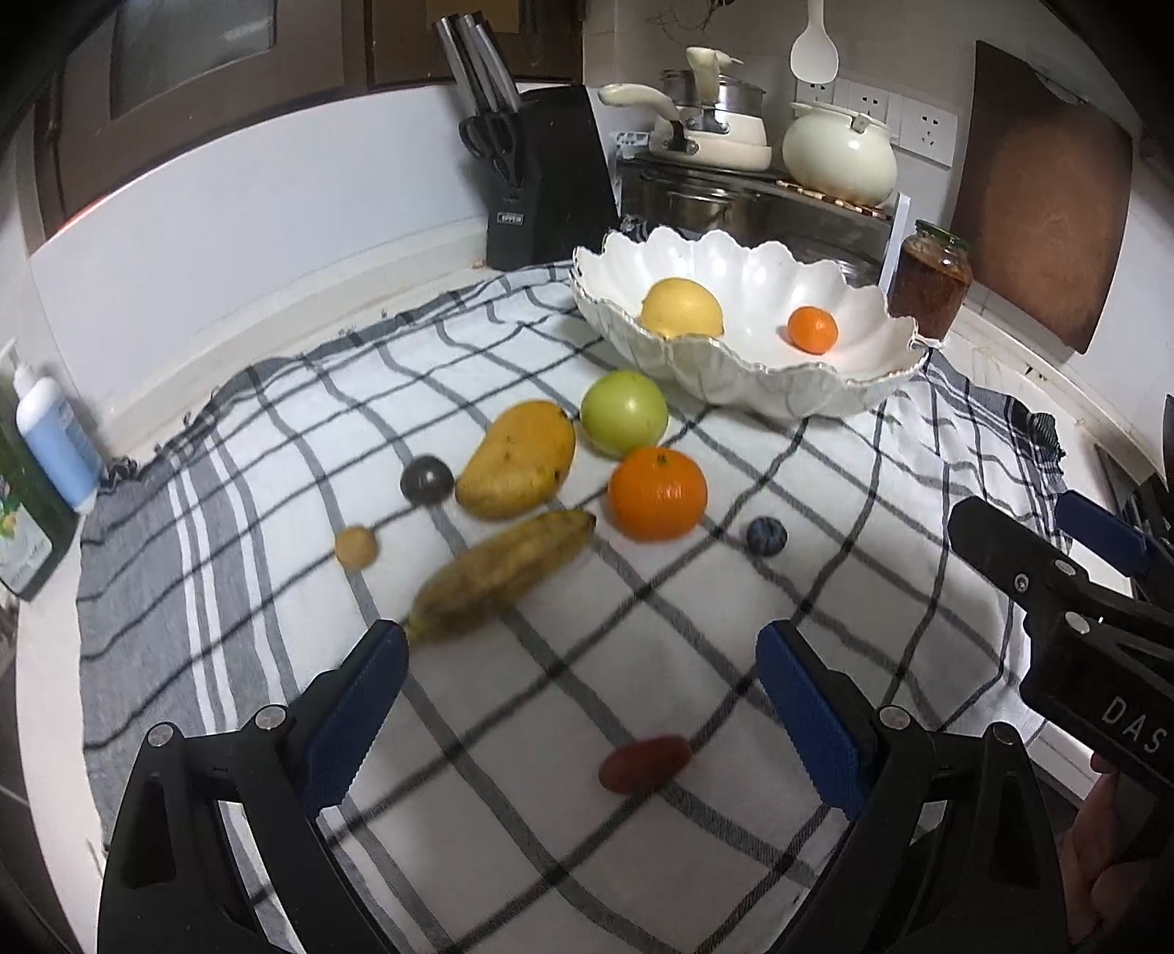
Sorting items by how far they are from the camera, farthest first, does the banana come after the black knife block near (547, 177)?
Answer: Yes
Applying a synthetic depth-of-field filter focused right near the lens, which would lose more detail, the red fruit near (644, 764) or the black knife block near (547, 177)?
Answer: The black knife block
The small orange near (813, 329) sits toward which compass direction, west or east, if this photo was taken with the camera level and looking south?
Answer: West
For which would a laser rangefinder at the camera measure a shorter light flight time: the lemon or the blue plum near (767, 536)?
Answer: The blue plum
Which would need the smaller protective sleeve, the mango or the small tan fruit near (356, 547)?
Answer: The small tan fruit
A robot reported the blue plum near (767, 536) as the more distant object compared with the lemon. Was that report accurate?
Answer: No
